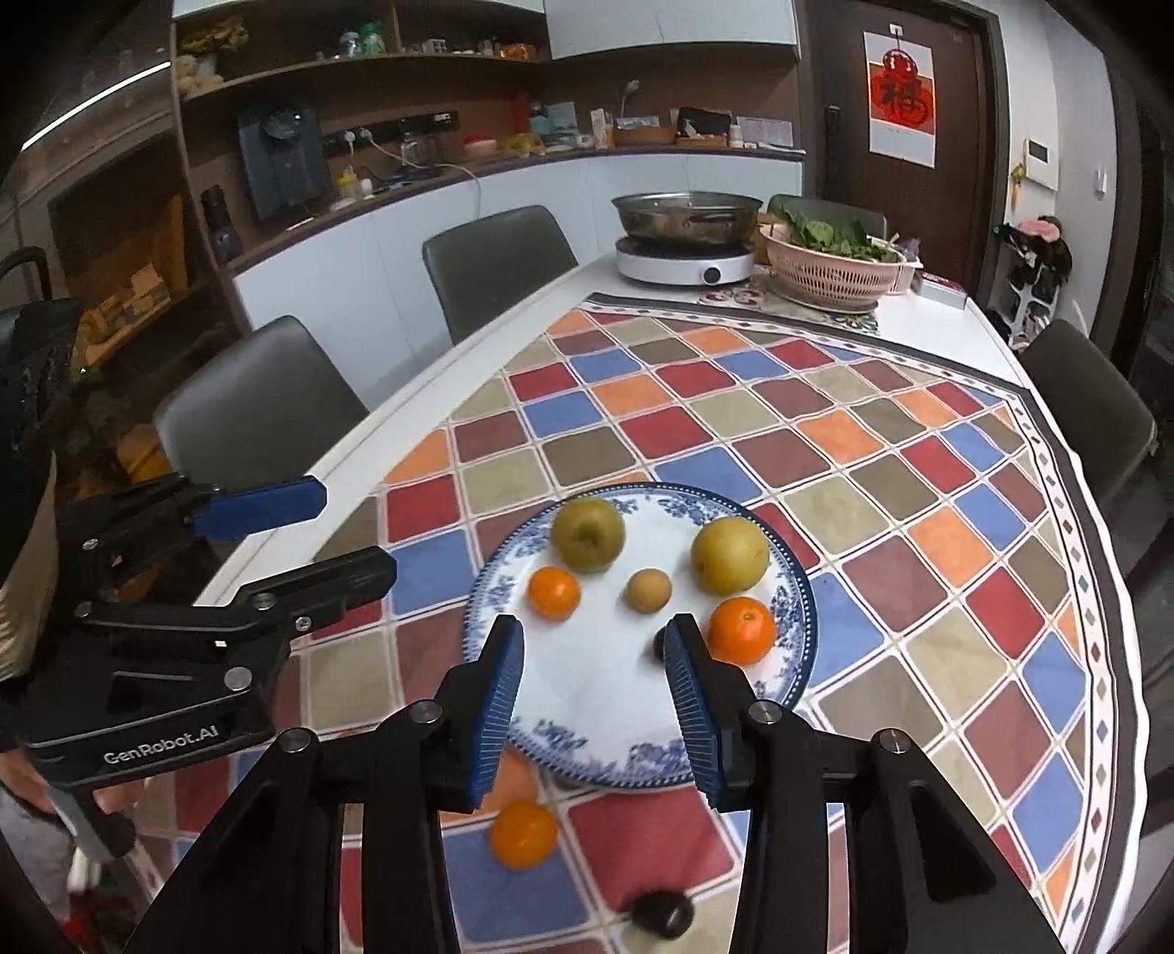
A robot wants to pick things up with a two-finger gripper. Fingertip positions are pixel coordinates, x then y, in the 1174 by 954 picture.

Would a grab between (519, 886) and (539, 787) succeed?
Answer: Yes

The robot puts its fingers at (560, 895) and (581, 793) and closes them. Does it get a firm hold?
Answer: No

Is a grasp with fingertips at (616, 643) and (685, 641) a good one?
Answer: No

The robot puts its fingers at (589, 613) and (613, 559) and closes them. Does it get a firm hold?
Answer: No

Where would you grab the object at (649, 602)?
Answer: [[597, 608], [699, 586]]

